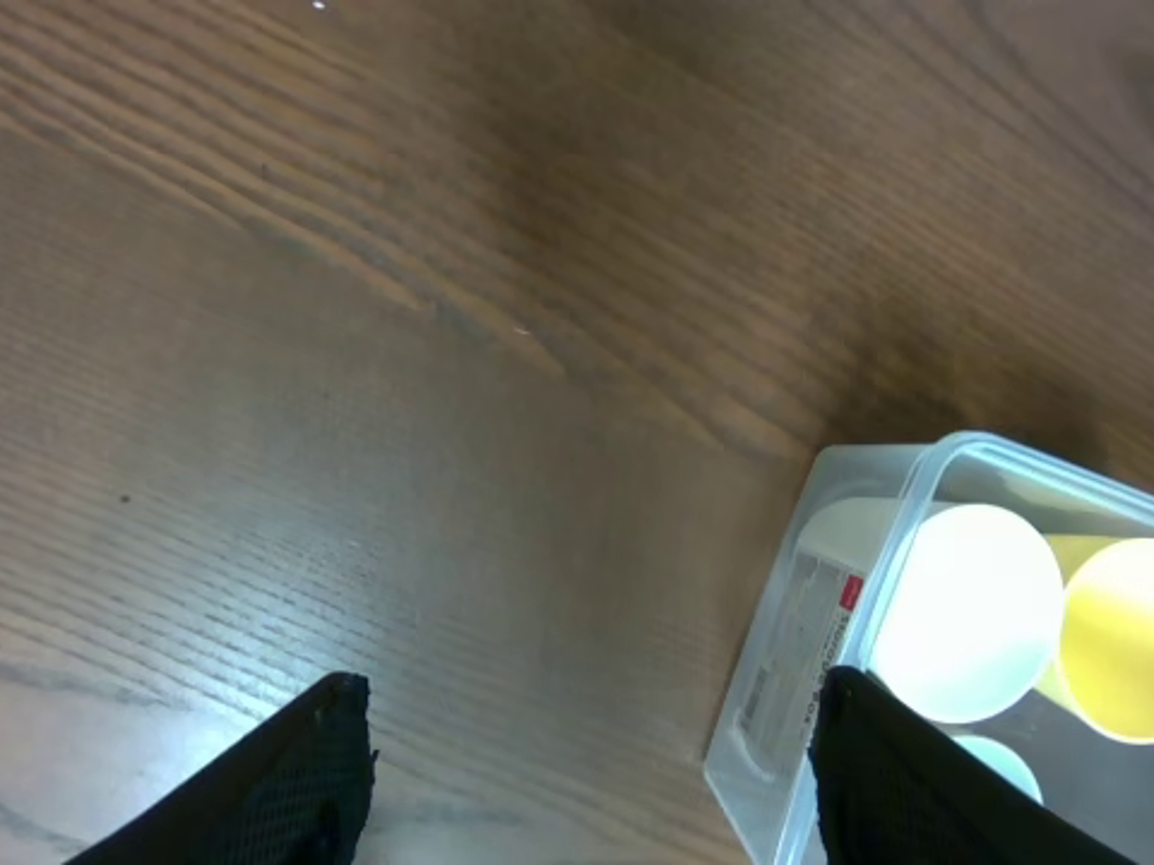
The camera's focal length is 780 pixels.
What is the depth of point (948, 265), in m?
0.362
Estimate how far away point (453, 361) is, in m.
0.320
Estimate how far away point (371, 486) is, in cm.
31.6
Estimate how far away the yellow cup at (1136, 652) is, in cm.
29.4
